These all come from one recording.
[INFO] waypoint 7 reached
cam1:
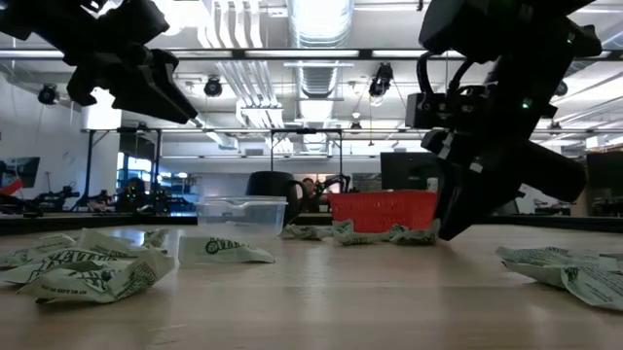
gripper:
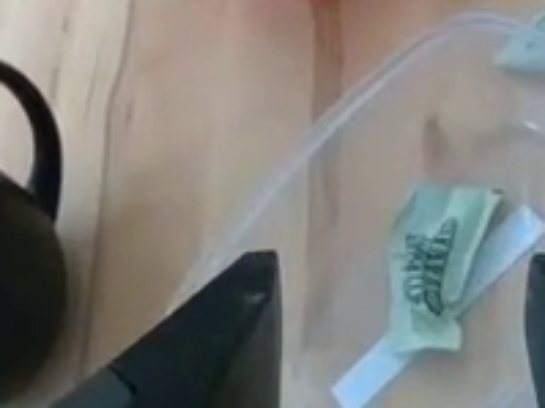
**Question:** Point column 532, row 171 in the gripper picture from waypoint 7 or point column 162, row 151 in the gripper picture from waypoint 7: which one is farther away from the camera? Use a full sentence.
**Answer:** Of point column 532, row 171 in the gripper picture from waypoint 7 and point column 162, row 151 in the gripper picture from waypoint 7, the one sitting further away is point column 162, row 151 in the gripper picture from waypoint 7.

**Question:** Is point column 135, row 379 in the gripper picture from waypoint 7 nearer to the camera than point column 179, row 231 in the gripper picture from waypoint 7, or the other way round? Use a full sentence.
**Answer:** Looking at point column 179, row 231 in the gripper picture from waypoint 7 and point column 135, row 379 in the gripper picture from waypoint 7, the camera sits closer to point column 135, row 379 in the gripper picture from waypoint 7.

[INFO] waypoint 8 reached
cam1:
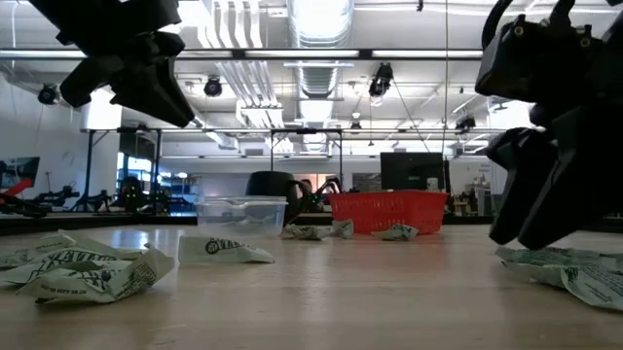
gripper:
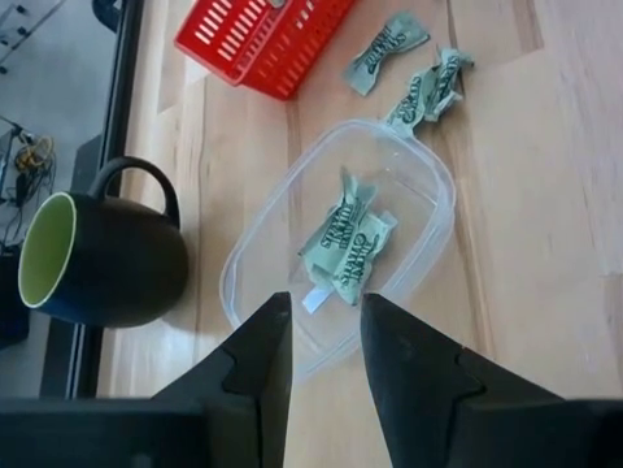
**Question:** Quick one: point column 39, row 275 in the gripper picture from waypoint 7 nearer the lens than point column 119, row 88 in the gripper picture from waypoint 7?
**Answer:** Yes.

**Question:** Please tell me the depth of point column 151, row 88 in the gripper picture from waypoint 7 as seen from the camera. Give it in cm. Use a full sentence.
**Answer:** The distance from the camera to point column 151, row 88 in the gripper picture from waypoint 7 is 38.1 cm.

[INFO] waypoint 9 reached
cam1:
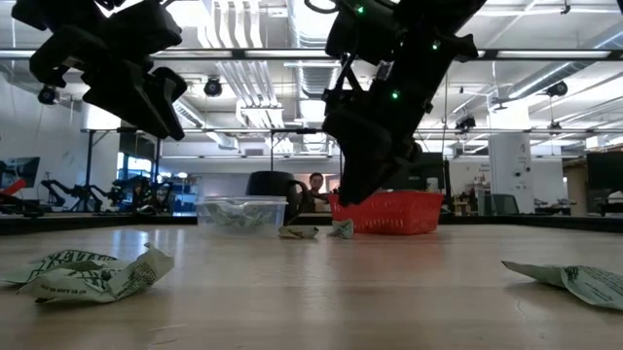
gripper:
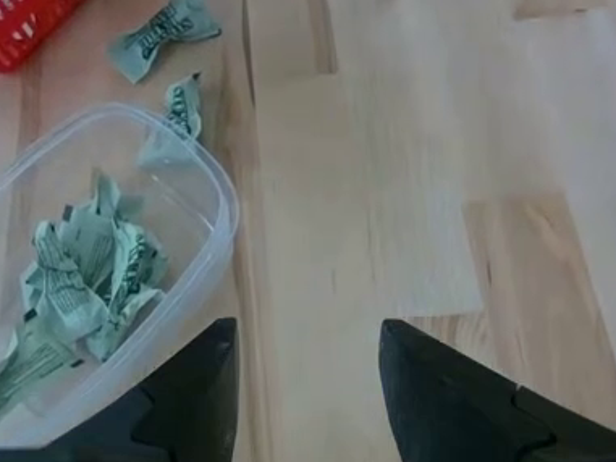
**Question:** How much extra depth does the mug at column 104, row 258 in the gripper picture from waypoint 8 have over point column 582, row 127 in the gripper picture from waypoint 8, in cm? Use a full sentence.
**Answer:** Relative to point column 582, row 127 in the gripper picture from waypoint 8, the mug at column 104, row 258 in the gripper picture from waypoint 8 is further back by 6.3 cm.

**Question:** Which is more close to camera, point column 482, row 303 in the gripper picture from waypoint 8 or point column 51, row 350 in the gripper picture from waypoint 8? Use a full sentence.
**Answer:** Of point column 482, row 303 in the gripper picture from waypoint 8 and point column 51, row 350 in the gripper picture from waypoint 8, the one in front from the camera's view is point column 482, row 303 in the gripper picture from waypoint 8.

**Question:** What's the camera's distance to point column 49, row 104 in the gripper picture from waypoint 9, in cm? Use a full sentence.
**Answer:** Seen from the camera, point column 49, row 104 in the gripper picture from waypoint 9 lies at a depth of 27.9 cm.

